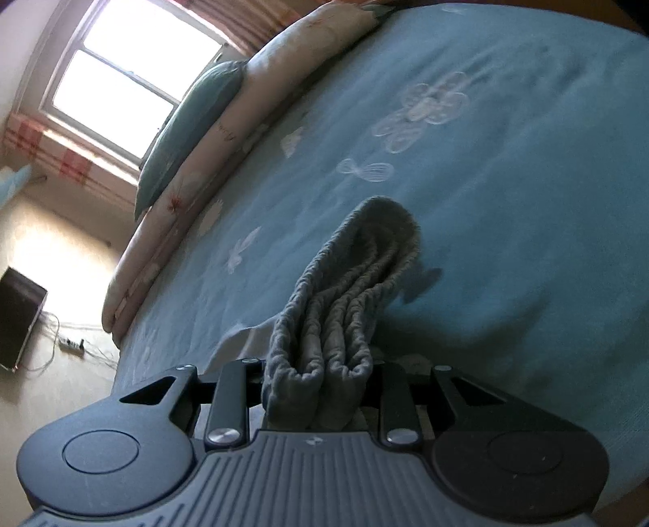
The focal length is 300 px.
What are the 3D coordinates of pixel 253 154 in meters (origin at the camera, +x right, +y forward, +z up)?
(-0.178, 0.826, 0.363)

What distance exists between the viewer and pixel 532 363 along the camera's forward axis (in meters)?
0.13

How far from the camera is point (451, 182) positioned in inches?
9.26

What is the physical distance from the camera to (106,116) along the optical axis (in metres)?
1.91

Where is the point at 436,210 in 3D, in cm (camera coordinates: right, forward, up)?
(10.3, 23.7, 5.7)

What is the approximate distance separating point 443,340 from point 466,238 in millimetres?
77

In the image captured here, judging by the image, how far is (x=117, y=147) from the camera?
211.1 centimetres

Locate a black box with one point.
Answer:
(18, 315)

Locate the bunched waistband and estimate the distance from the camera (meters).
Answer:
(348, 284), 0.122 meters

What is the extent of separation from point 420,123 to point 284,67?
622mm

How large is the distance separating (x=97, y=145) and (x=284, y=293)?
9.074ft

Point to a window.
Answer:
[121,72]

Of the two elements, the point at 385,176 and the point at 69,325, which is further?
the point at 69,325

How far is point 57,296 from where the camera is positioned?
166.4 centimetres

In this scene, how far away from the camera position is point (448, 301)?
0.20 meters

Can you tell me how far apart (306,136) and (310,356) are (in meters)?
0.56

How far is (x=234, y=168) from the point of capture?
909 millimetres

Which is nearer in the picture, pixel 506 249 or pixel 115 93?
pixel 506 249

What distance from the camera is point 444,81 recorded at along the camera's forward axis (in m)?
0.30

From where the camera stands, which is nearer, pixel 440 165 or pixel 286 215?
pixel 440 165
